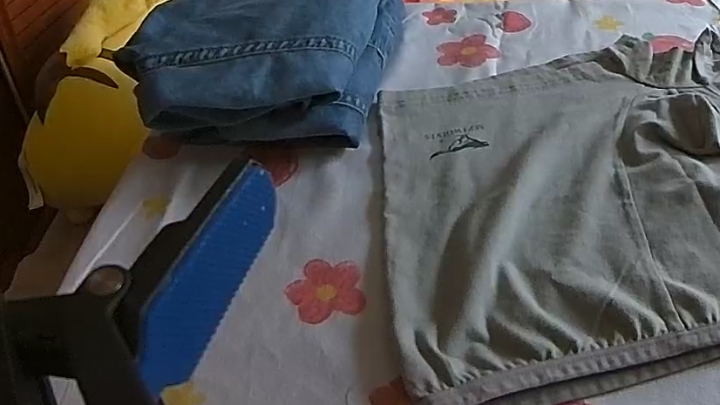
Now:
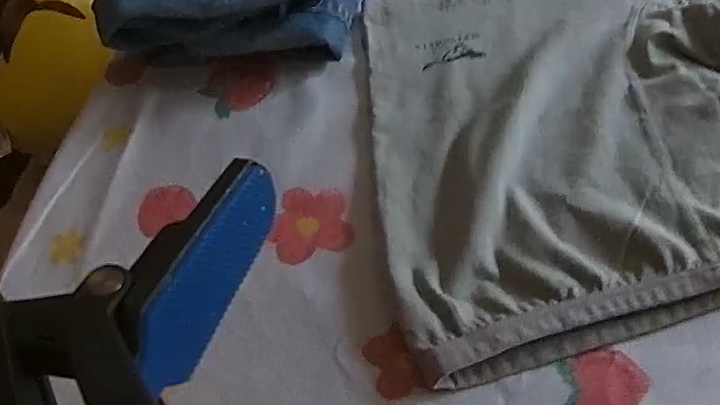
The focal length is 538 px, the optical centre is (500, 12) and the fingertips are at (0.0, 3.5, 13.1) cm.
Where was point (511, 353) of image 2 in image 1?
[494, 402]
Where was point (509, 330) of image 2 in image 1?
[494, 383]
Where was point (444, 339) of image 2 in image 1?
[439, 389]
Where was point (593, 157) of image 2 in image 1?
[577, 238]
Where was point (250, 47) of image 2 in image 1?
[277, 135]
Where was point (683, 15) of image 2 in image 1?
[671, 105]
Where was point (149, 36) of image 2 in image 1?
[186, 120]
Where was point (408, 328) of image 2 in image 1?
[408, 379]
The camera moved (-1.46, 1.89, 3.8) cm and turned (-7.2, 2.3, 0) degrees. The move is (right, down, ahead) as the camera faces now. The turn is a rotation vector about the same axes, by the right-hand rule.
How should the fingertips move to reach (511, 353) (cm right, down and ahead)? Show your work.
Same point in image 1: (494, 402)
Lens distortion: too large to triangulate
Depth by eye ≈ 17.4 cm
Right of the camera ≈ 0.4 cm
Down from the camera ≈ 12.9 cm
Offset = (right, down, depth) - fingertips = (0.4, 12.9, 17.4) - (0.0, 3.5, 13.1) = (0.4, 9.4, 4.3) cm
Between the fingers? no
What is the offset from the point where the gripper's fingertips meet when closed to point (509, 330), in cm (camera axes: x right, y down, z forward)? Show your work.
Same point in image 1: (494, 383)
Lens distortion: too large to triangulate
Depth by eye ≈ 17.6 cm
Right of the camera ≈ 0.3 cm
Down from the camera ≈ 11.9 cm
Offset = (right, down, depth) - fingertips = (0.3, 11.9, 17.6) - (0.0, 3.5, 13.1) = (0.3, 8.4, 4.5) cm
Between the fingers? no
